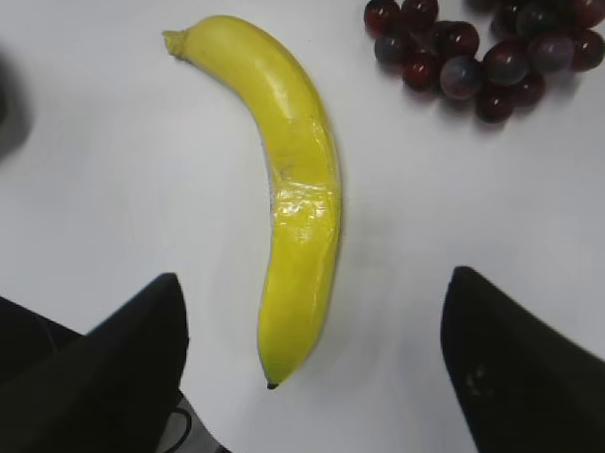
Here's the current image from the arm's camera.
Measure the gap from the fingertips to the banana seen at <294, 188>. It's 10.6 cm.
